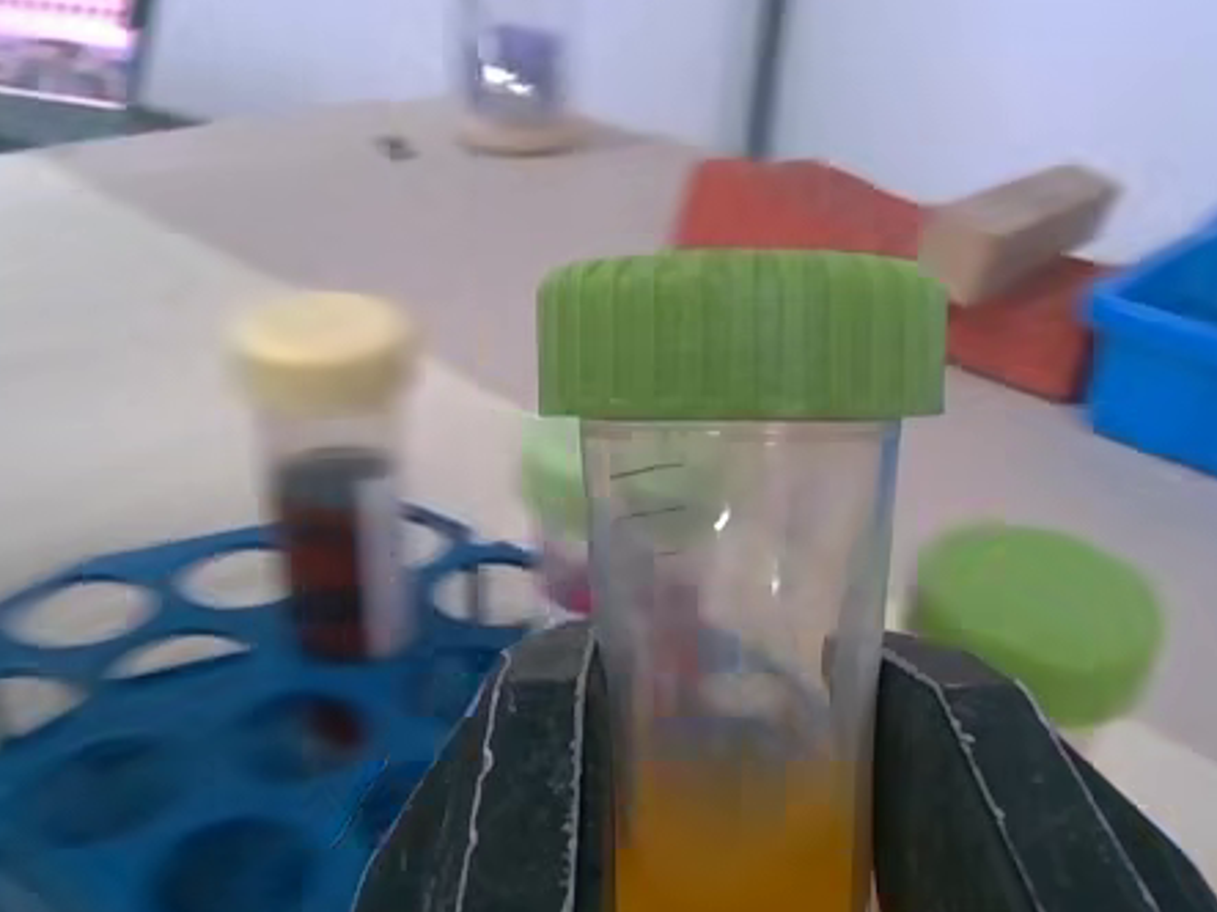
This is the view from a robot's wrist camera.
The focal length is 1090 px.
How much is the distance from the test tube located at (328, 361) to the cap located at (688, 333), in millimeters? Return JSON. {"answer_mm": 140}
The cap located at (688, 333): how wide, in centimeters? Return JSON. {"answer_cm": 1.2}
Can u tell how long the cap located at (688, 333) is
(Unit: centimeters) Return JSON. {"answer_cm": 3.1}
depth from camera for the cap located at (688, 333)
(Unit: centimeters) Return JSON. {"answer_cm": 7.6}
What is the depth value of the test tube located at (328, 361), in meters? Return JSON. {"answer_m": 0.201}
